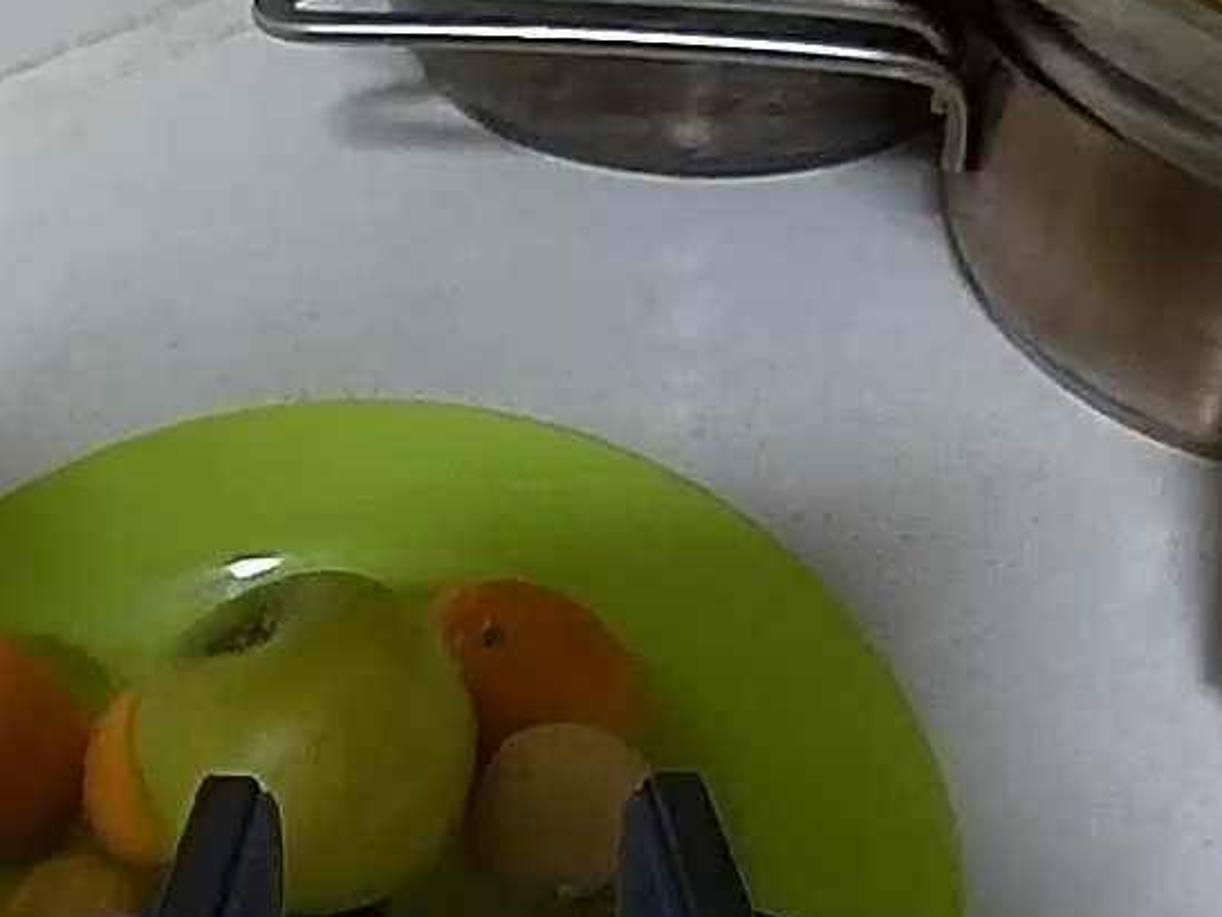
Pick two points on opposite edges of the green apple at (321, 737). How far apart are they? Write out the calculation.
Real size ≈ 4.6 cm
Edges: (177, 646), (455, 822)
Apparent size = √((455 - 177)² + (822 - 646)²) = 329 px
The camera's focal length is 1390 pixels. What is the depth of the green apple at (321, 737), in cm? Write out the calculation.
Distance = focal length × real size / apparent size = 1390 × 4.6 / 329 = 19.4 cm
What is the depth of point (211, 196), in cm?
38.7
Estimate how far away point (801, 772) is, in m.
0.22
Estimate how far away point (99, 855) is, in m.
0.22
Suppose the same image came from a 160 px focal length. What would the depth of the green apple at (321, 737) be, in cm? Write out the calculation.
Distance = focal length × real size / apparent size = 160 × 4.6 / 329 = 2.2 cm
